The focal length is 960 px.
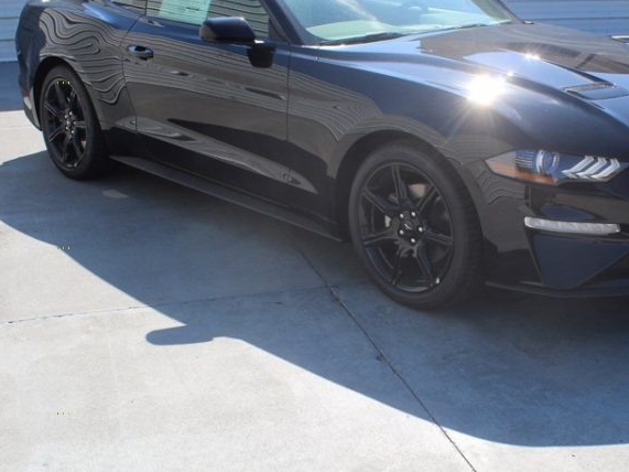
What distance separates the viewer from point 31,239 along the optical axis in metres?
5.16

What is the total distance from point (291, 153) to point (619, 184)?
5.18 ft

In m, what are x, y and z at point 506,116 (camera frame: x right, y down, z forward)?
(0.73, -0.45, 3.64)

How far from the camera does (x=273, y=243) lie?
5015mm

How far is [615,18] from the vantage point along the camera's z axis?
12.8 meters

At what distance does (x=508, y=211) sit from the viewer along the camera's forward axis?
3602 mm

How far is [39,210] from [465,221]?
9.49ft

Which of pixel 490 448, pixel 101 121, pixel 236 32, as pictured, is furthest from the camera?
pixel 101 121

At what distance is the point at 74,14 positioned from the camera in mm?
5910

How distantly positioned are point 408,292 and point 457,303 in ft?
0.80

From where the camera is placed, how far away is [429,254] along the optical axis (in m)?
3.98

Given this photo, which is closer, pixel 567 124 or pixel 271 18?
pixel 567 124

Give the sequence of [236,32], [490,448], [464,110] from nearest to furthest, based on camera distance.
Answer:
[490,448] → [464,110] → [236,32]

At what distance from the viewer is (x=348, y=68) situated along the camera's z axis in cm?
420

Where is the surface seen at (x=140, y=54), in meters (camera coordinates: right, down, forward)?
(-0.94, -0.98, 5.30)

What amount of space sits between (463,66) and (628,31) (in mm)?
9732

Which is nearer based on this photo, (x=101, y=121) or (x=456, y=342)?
(x=456, y=342)

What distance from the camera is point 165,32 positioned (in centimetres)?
519

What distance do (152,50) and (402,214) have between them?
6.39 feet

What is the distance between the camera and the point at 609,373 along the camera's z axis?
351 cm

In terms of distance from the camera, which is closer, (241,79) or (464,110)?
(464,110)

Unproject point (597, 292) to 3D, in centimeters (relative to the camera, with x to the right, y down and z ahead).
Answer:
(106, 21, 355)

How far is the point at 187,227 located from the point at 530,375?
2.37 metres
